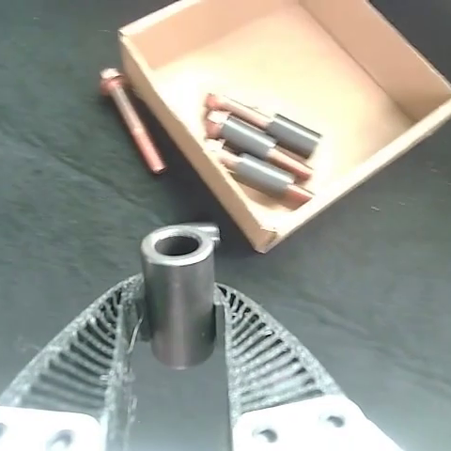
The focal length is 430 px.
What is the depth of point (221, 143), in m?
0.298
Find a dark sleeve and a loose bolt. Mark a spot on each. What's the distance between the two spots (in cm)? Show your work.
Dark sleeve: at (178, 320), depth ≈ 12.0 cm
Loose bolt: at (133, 123), depth ≈ 29.9 cm
Gap across the image ≈ 10.3 cm
Depth gap = 29.9 − 12.0 = 17.9 cm
Total distance = √(gap across the image² + depth gap²) = √(10.3² + 17.9²) = 20.7 cm
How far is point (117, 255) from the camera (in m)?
0.273
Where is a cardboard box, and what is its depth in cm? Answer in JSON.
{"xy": [273, 66], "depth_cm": 33.5}
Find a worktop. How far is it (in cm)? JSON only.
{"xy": [11, 216], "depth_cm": 27.8}
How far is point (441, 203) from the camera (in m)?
0.306
